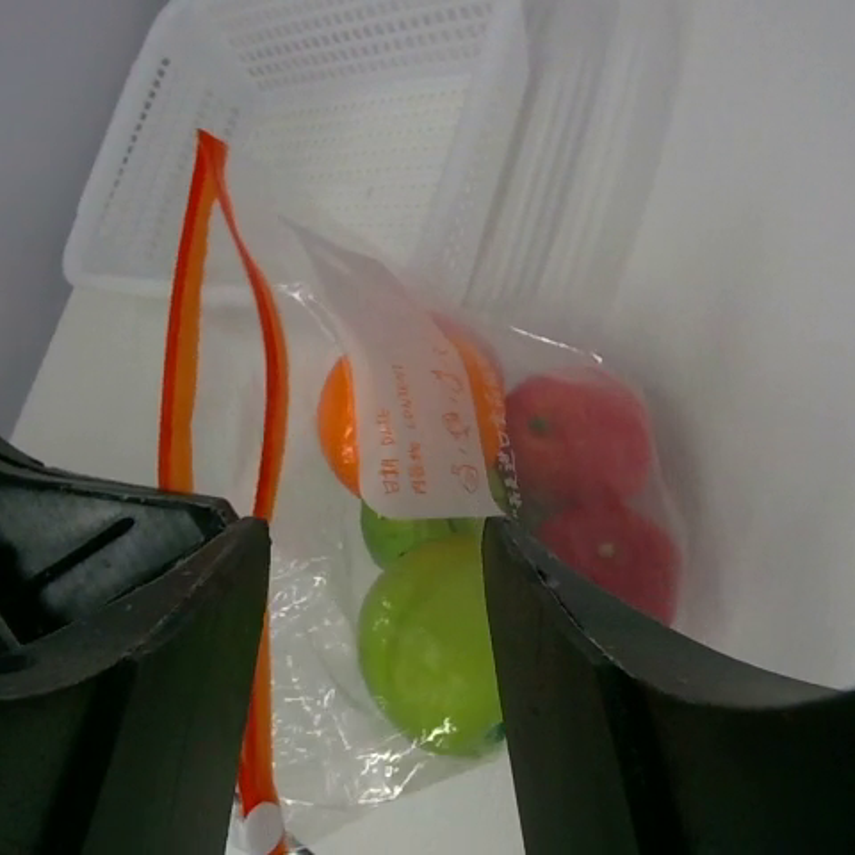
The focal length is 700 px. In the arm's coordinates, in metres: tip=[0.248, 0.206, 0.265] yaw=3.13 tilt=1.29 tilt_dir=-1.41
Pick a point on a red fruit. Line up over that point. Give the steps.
Red fruit: at (611, 547)
Spot straight below the gripper: (636, 626)
Offset right in the picture ≈ 0.004 m
Offset up in the picture ≈ 0.030 m
Picture right, in the arm's axes = (cos(yaw), sin(yaw)) = (cos(3.13), sin(3.13)) = (-1.000, 0.012)
Picture up, in the arm's axes = (-sin(yaw), cos(yaw)) = (-0.012, -1.000)
Move = offset right · picture right + offset up · picture up = 0.004 · (-1.000, 0.012) + 0.030 · (-0.012, -1.000) = (-0.004, -0.030) m
Goal = tip + move = (0.248, 0.206) + (-0.004, -0.030) = (0.244, 0.176) m
Distance to move = √((-0.004)² + (-0.030)²) = 0.030 m
Already lined up (within 0.02 m)? 0.030 ≥ 0.02, so no
